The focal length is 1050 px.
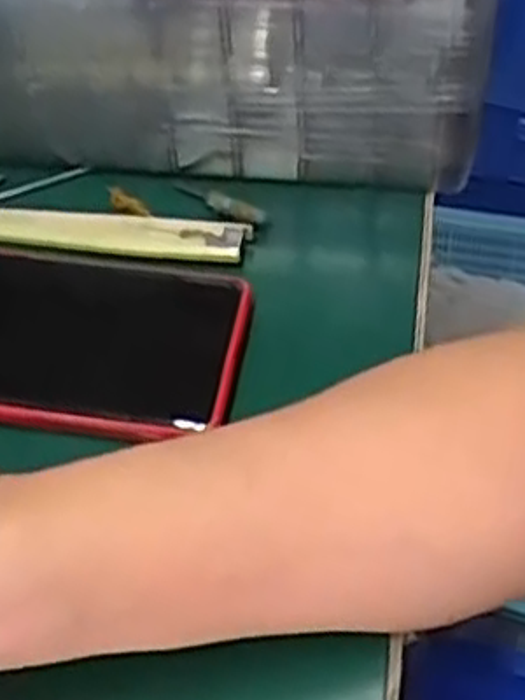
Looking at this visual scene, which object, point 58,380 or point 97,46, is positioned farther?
point 58,380

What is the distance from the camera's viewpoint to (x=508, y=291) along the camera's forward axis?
0.844 meters

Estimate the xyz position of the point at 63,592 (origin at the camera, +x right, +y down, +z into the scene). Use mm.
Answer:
(-50, 60, 262)

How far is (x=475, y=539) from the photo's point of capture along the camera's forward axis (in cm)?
29.8

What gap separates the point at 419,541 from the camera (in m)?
0.293

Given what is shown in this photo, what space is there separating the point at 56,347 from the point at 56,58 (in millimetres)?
203

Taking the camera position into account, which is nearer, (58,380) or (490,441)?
(490,441)

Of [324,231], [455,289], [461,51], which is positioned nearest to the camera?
[461,51]

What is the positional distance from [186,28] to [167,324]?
0.214 metres

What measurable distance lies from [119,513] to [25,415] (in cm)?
11.7

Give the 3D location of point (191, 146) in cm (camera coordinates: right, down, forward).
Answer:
(-3.0, -8.6, 44.5)

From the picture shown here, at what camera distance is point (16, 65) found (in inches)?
16.49

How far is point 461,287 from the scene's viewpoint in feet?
2.781

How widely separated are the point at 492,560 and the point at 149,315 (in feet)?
1.041

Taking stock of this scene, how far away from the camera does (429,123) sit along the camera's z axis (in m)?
0.421

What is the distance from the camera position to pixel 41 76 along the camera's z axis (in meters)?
0.422

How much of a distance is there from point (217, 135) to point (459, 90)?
3.94 inches

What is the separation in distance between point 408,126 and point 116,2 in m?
0.124

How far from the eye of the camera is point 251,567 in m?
0.279

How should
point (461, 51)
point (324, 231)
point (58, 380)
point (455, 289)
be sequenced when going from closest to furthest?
1. point (461, 51)
2. point (324, 231)
3. point (58, 380)
4. point (455, 289)

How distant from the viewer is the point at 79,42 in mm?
410

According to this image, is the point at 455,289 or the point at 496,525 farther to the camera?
the point at 455,289

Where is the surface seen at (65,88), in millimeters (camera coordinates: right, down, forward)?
(-80, -106, 425)
